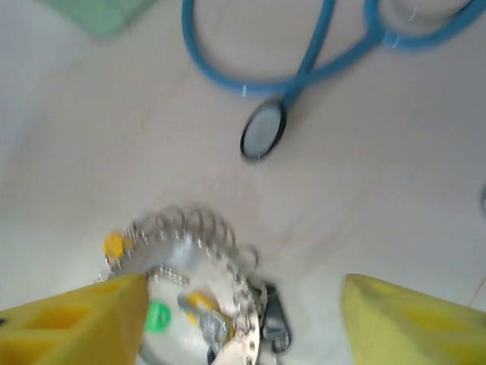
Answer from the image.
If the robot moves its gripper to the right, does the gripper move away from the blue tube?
no
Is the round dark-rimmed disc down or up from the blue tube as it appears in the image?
down
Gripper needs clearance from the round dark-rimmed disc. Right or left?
left
